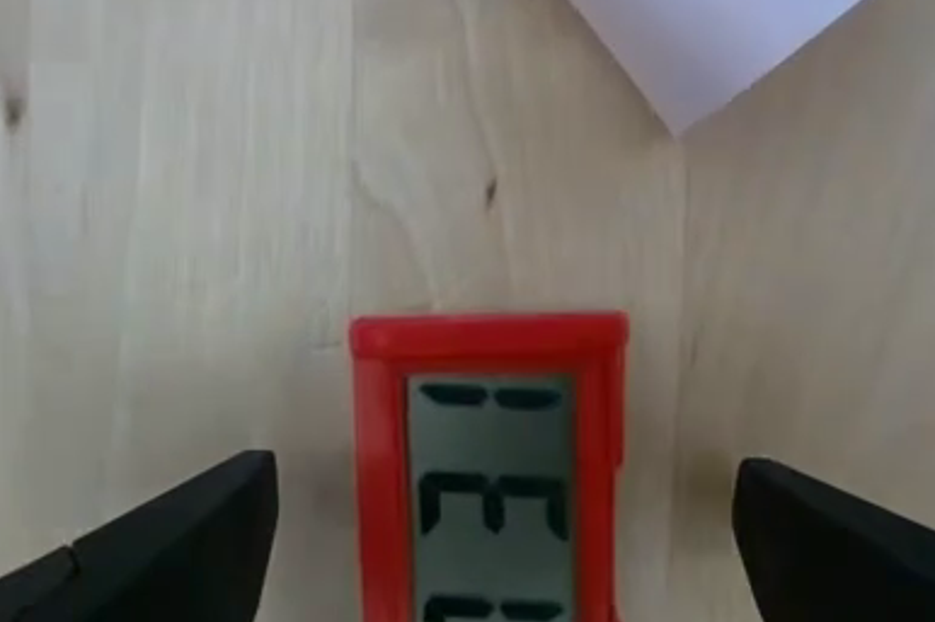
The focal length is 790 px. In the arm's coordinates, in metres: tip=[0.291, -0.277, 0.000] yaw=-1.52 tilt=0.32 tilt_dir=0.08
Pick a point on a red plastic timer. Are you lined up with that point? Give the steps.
Red plastic timer: at (483, 497)
Spot straight below the gripper: (501, 488)
Error right in the image: about -0.003 m
Error up in the image: about 0.000 m
Image right, in the arm's axes = (cos(yaw), sin(yaw)) = (cos(-1.52), sin(-1.52)) = (0.051, -0.999)
Image up, in the arm's axes = (-sin(yaw), cos(yaw)) = (0.999, 0.051)
Move = error right * image right + error up * image up = -0.003 * (0.051, -0.999) + 0.000 * (0.999, 0.051) = (0.000, 0.003) m
Goal = tip + move = (0.291, -0.277) + (0.000, 0.003) = (0.291, -0.274) m
Distance to move = sqrt(0.000^2 + 0.003^2) = 0.003 m
Lined up (within 0.02 m)? 0.003 < 0.02, so yes
